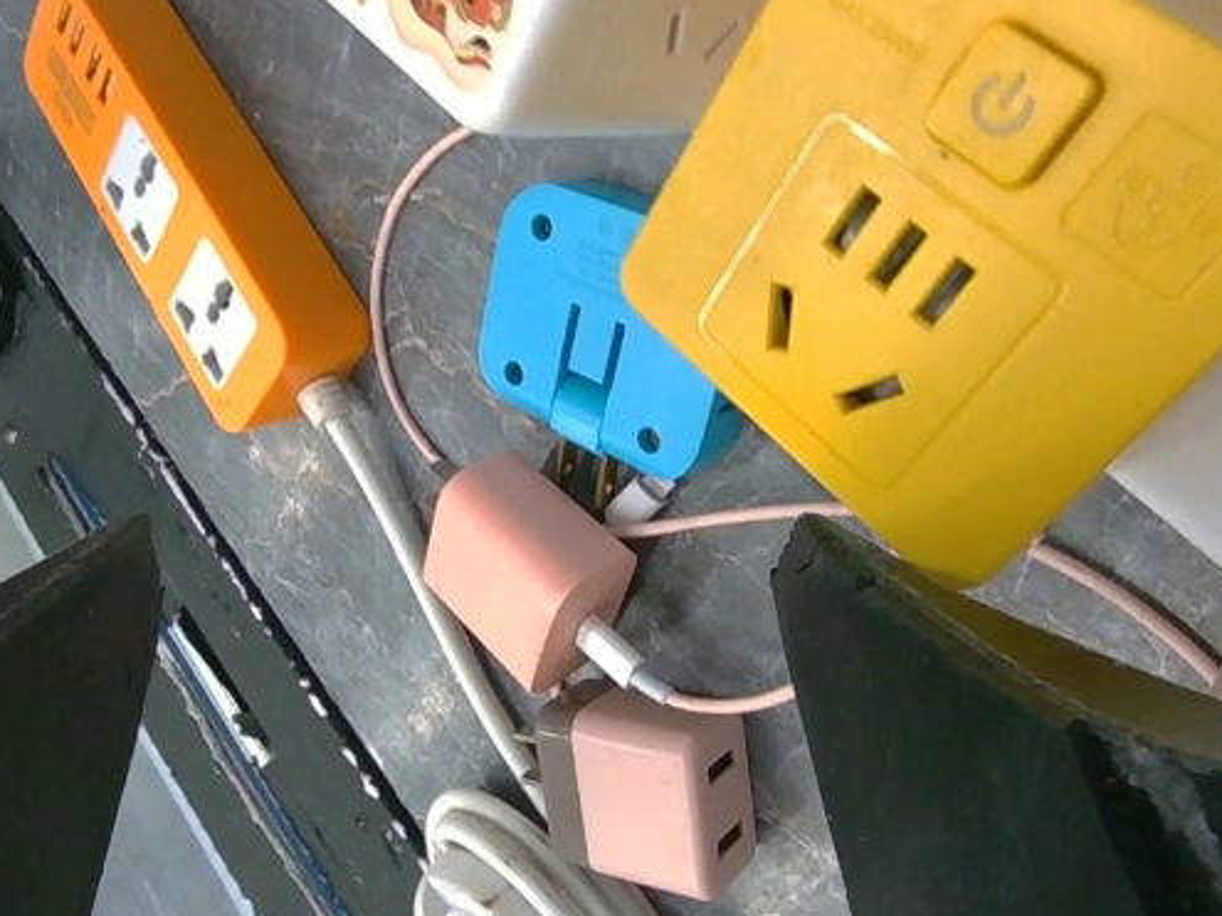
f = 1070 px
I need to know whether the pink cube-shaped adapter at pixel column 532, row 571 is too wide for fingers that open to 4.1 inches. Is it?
nope

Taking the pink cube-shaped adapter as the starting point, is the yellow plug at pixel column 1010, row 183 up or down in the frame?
up

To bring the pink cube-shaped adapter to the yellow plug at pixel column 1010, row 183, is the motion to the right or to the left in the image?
right

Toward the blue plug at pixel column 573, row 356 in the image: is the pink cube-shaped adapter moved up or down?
up

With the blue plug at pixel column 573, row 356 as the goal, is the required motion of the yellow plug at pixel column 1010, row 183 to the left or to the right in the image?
left

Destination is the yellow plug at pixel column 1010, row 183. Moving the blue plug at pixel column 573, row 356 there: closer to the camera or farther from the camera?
closer

